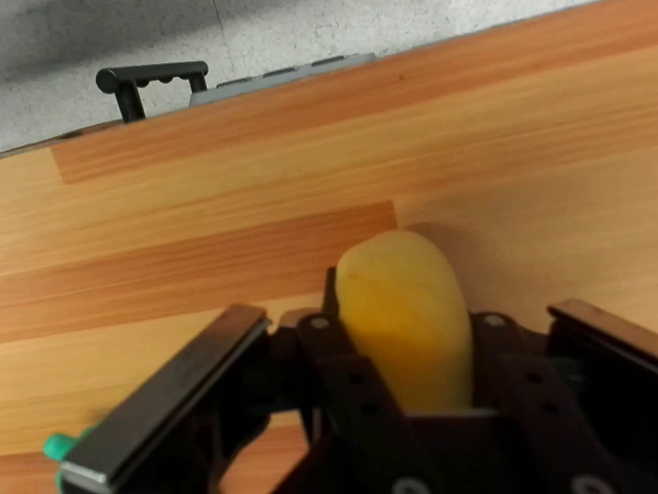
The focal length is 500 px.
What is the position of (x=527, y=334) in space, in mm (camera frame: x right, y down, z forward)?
(49, 22, 128)

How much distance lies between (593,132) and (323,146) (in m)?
0.09

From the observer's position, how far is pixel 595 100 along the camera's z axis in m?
0.16

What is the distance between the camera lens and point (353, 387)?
0.10 meters

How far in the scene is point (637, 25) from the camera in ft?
0.50

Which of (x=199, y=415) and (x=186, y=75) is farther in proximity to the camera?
(x=186, y=75)

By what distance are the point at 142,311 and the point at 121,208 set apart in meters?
0.04

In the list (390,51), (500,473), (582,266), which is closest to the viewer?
(500,473)

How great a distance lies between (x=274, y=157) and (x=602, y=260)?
117mm

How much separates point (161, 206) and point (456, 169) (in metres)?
0.11

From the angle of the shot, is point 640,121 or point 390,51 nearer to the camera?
point 640,121

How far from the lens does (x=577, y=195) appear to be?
0.17 meters

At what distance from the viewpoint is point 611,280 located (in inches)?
7.12

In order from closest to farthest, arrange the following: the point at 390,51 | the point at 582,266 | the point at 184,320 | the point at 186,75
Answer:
the point at 582,266, the point at 184,320, the point at 186,75, the point at 390,51

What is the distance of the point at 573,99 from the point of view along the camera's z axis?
160 millimetres

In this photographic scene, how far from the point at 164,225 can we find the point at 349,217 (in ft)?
0.23

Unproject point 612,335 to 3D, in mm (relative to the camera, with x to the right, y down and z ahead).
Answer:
(64, 20, 118)

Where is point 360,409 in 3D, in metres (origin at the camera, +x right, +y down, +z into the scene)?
(0.005, 0.029, 0.090)

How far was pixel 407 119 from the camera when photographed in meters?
0.17

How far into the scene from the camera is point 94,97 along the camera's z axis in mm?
763

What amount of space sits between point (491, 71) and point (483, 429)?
111mm

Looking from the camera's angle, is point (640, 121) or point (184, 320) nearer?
point (640, 121)

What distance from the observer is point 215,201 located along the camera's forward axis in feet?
0.60
